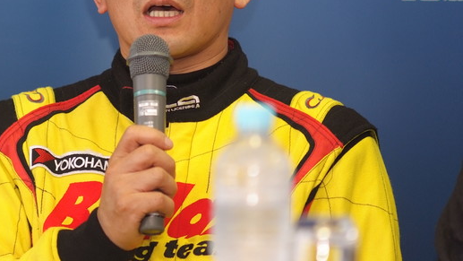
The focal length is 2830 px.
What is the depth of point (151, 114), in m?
2.930
